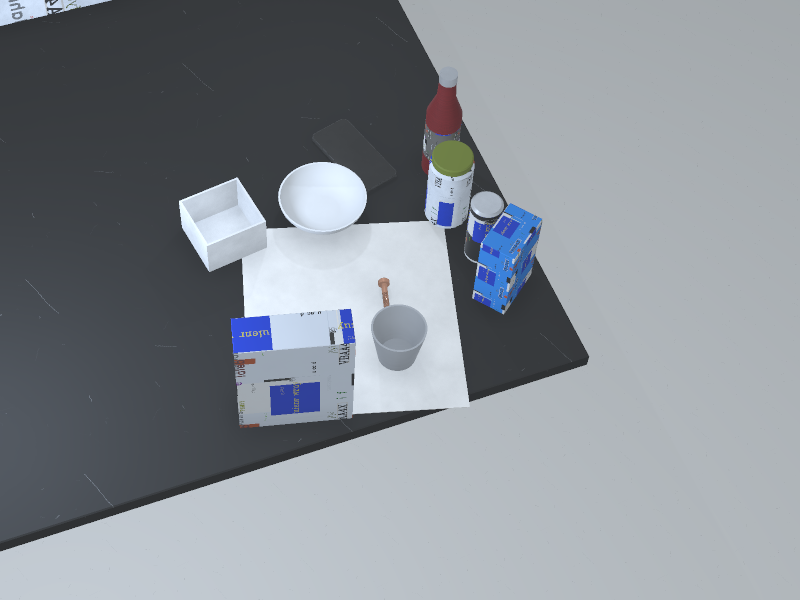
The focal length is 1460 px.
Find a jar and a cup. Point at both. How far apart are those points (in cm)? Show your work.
Jar: at (449, 184), depth ≈ 234.7 cm
Cup: at (398, 335), depth ≈ 231.4 cm
Gap across the image ≈ 25.6 cm
Depth gap = 234.7 - 231.4 = 3.3 cm
Total distance = sqrt(gap across the image^2 + depth gap^2) = sqrt(25.6^2 + 3.3^2) = 25.8 cm
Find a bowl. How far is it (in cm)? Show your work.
Position in the image: (322, 198)
Edges: (278, 198), (366, 198)
Apparent span = 366 - 278 = 88 px
Actual span ≈ 14.7 cm
Distance = focal length * actual span / apparent span = 1460 * 14.7 / 88 = 243.9 cm
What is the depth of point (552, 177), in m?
3.482
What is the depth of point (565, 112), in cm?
360.0
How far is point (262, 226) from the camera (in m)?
2.358
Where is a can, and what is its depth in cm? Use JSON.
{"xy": [481, 221], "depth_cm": 231.8}
